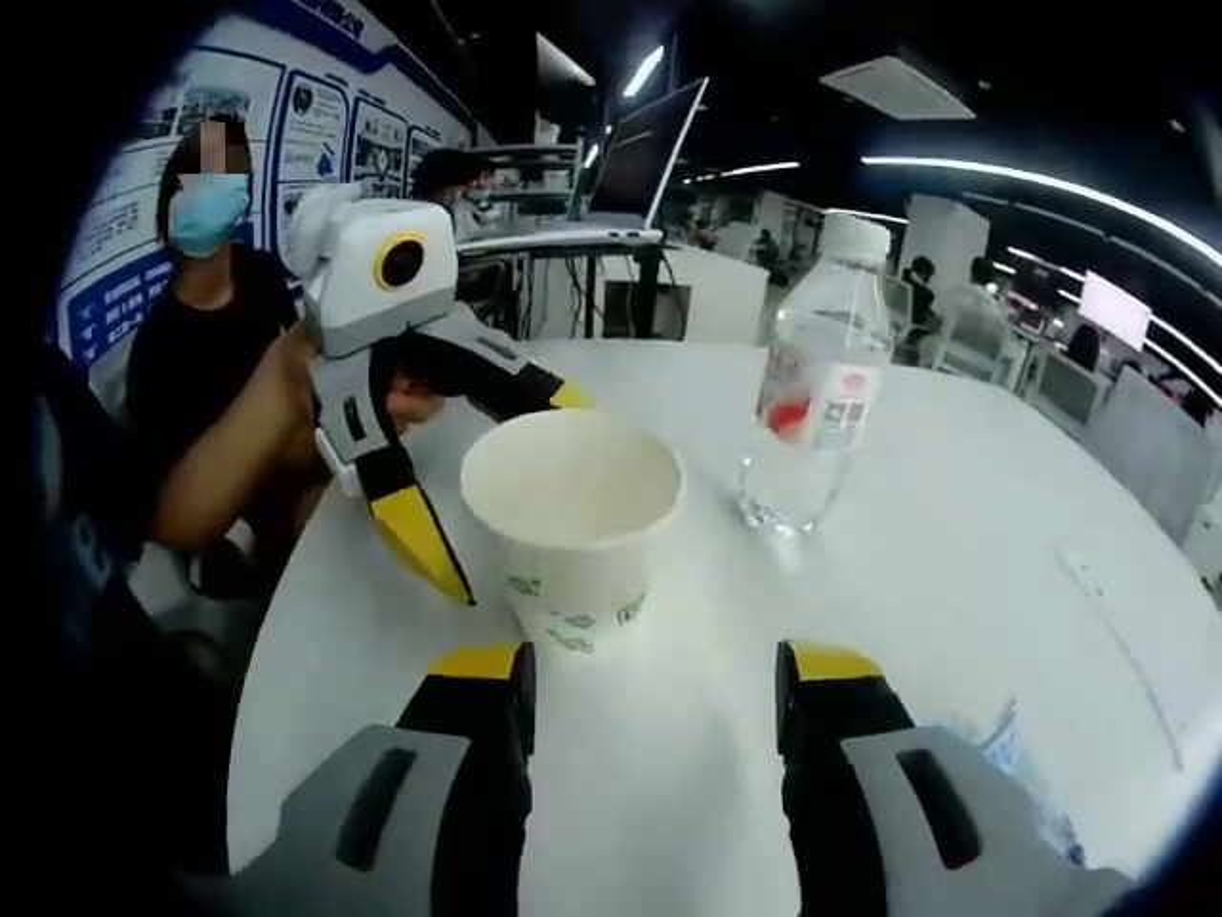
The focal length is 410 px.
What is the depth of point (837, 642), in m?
0.171
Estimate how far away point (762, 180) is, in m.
4.170
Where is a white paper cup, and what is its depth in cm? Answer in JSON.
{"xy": [575, 488], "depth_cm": 16.2}
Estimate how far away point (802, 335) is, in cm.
16.7
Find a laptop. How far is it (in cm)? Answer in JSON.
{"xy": [646, 142], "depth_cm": 46.6}
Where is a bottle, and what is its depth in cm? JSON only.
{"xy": [829, 352], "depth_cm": 16.3}
